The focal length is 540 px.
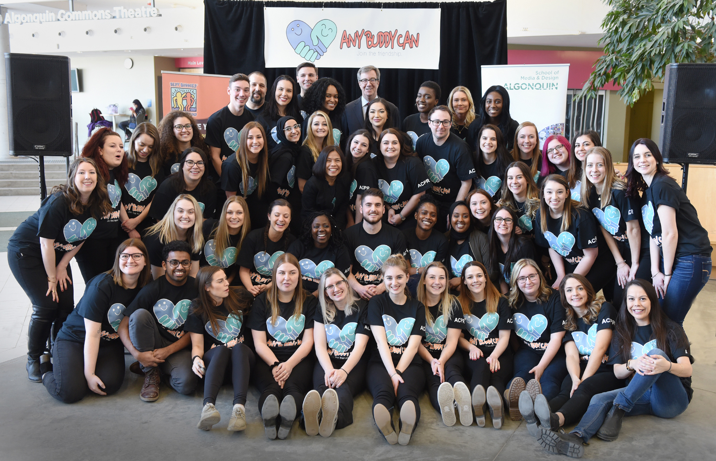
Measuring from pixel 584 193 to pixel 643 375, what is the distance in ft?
3.57

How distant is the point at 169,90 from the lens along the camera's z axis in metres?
5.50

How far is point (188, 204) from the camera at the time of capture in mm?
3072

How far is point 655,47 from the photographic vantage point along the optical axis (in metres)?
4.44

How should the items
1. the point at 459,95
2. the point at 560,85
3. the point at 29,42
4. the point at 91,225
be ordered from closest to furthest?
the point at 91,225 → the point at 459,95 → the point at 560,85 → the point at 29,42

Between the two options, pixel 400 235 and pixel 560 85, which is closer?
pixel 400 235

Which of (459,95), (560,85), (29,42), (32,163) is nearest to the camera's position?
(459,95)

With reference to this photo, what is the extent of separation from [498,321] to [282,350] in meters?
1.18

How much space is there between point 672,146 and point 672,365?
4.38 feet

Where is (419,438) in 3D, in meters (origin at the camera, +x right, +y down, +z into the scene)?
(0.27, 0.93, 2.40)

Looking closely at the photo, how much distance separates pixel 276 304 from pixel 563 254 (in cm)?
169

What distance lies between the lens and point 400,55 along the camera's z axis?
216 inches

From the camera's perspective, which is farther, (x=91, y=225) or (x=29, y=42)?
(x=29, y=42)

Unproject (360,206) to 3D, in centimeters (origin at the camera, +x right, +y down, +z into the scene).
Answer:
(2, -15, 350)

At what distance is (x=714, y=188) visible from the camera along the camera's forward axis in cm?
506

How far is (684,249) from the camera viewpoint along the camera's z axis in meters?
2.76

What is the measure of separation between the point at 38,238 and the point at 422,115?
267 centimetres

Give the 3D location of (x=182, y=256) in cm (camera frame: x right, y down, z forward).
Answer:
(-95, 14, 290)

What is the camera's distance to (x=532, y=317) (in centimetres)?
292

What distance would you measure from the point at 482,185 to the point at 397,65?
2.35 meters

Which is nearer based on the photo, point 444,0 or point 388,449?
point 388,449

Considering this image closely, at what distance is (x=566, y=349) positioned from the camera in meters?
2.80

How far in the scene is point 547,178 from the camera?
3.06 meters
